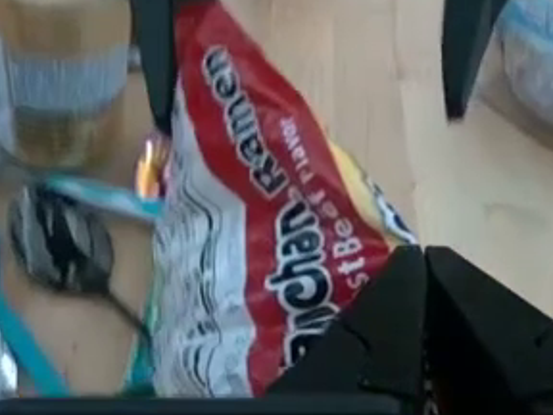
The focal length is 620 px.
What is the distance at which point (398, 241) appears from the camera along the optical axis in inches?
4.33

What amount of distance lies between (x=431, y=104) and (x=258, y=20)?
0.445 feet

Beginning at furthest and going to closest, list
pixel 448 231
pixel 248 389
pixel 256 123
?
pixel 448 231, pixel 256 123, pixel 248 389

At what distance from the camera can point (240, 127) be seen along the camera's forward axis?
128 millimetres

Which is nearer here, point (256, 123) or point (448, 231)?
point (256, 123)

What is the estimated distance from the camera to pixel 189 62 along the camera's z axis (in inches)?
5.70

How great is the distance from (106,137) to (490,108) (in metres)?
0.27

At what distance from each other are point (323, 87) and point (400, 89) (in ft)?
0.19

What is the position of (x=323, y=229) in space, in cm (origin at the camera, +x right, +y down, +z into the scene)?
(0.9, 0.4, 11.2)

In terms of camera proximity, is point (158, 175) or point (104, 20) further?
point (158, 175)

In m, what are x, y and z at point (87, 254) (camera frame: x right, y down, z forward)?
(-0.081, 0.020, 0.286)

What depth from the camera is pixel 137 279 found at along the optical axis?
296 millimetres

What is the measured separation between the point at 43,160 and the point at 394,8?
0.31 m

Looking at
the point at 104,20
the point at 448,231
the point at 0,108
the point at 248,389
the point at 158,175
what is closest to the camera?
the point at 248,389

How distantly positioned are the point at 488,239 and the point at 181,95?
26.5cm

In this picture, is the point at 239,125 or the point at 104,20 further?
the point at 104,20

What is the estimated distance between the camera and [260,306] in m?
0.11

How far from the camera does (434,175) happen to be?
0.38 metres

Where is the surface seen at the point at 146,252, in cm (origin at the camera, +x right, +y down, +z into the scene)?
(-6.0, 2.1, 30.5)

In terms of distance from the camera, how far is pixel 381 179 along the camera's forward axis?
0.37m

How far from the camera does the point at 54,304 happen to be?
0.923 feet

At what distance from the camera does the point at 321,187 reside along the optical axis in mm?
115
